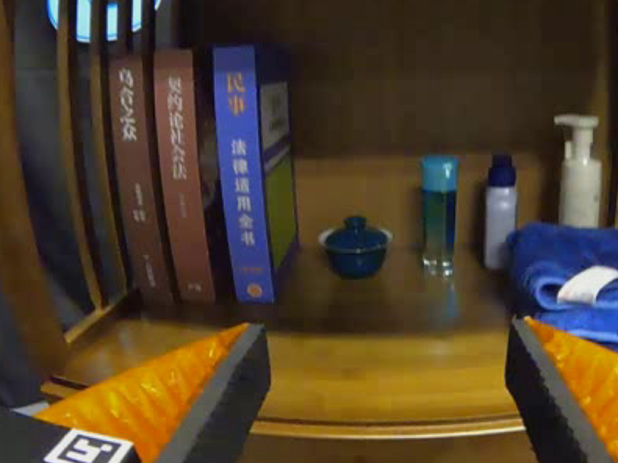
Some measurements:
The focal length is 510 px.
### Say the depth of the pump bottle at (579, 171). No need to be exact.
0.49 m

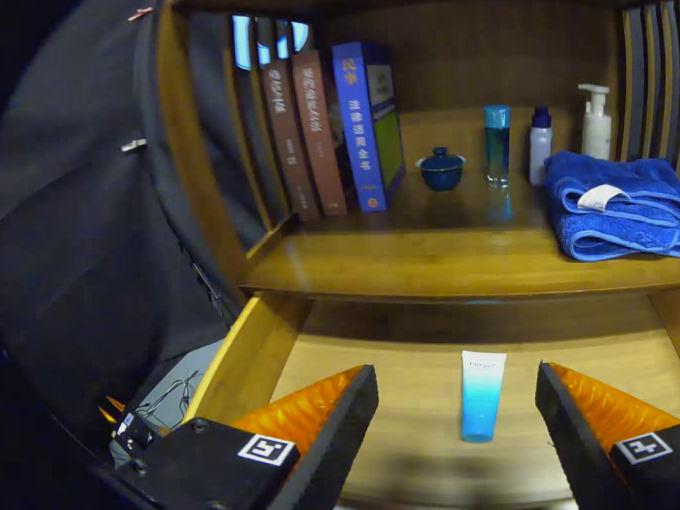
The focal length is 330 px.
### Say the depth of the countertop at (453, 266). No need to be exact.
0.32 m

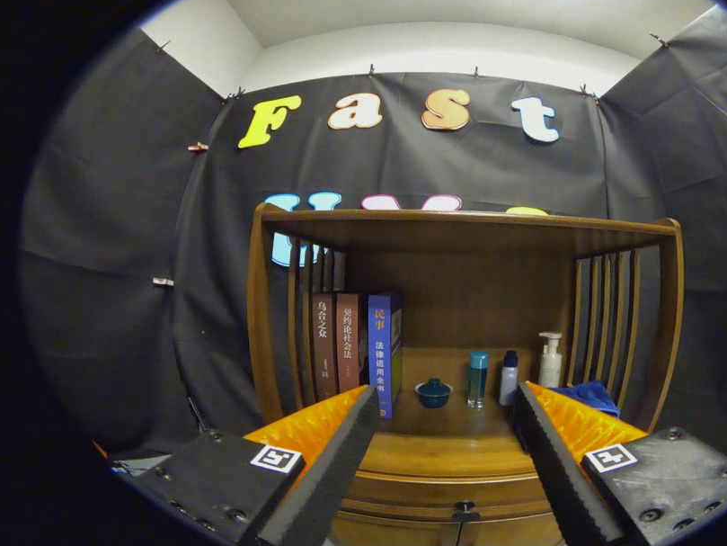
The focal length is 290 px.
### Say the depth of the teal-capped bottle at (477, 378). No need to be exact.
0.53 m

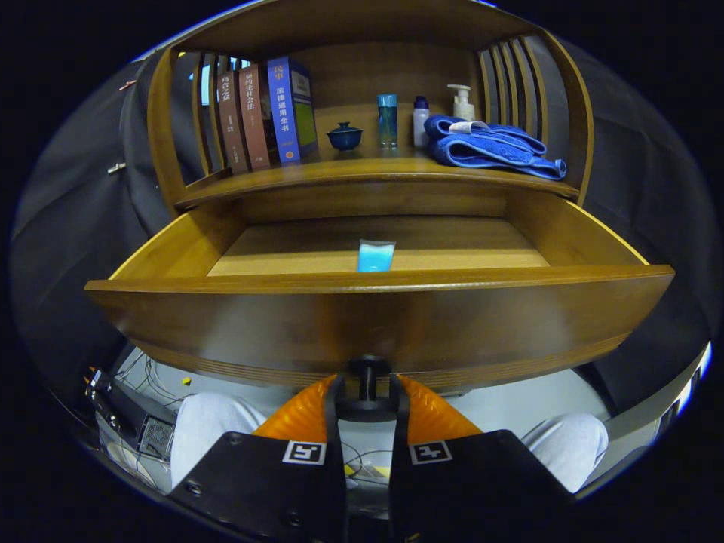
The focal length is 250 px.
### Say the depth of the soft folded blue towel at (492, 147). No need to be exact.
0.24 m

